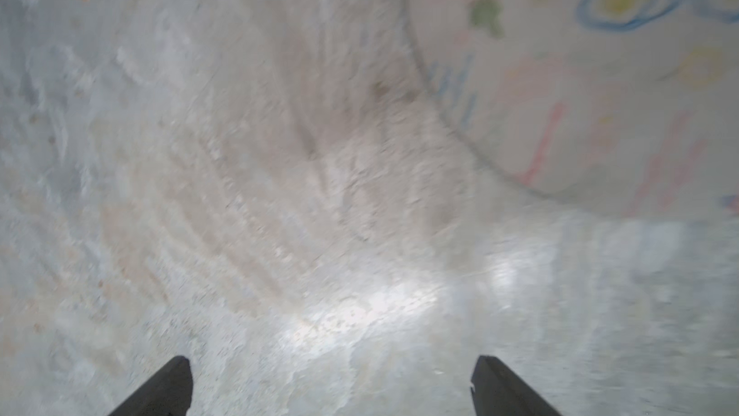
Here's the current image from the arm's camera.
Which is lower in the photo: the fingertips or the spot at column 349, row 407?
The spot at column 349, row 407 is lower in the photo.
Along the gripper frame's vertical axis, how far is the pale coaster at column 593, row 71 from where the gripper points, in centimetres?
The gripper should go 7.4cm up.
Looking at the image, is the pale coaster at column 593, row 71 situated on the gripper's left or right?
right
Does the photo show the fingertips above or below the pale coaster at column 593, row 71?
In the photo, the fingertips are below the pale coaster at column 593, row 71.
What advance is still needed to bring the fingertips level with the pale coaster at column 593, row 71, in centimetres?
5.8cm along the approach axis.
